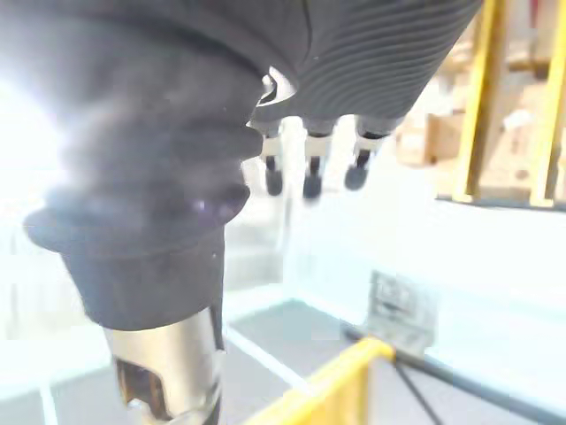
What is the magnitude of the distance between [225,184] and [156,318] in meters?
0.043

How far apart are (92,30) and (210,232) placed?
4.7 cm

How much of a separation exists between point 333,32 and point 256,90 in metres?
0.028

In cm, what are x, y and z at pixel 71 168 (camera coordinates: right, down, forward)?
(-4.3, -1.1, 5.6)

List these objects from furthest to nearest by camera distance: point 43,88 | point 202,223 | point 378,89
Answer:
point 378,89 > point 202,223 > point 43,88

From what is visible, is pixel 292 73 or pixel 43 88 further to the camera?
pixel 292 73

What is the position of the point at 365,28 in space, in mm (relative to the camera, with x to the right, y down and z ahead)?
(24, -53, 72)

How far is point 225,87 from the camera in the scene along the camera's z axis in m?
0.059

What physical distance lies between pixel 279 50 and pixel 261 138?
2.3 cm

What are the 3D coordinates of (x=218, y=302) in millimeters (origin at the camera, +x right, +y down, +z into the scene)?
(-19, 27, 91)

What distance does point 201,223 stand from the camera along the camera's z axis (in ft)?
0.225

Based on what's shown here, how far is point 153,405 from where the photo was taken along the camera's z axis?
0.304ft

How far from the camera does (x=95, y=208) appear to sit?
59 millimetres

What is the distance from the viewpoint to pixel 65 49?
43 millimetres

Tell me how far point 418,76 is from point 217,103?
0.239ft

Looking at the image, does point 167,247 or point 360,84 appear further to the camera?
point 360,84

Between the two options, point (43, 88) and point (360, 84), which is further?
point (360, 84)

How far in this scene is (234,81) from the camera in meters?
0.060

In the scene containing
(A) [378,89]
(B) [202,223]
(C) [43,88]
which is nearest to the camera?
(C) [43,88]

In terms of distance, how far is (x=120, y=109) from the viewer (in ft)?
0.167

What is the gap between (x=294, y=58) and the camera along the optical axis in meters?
0.073

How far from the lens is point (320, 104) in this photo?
106 mm

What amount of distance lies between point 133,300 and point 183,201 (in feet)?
0.099
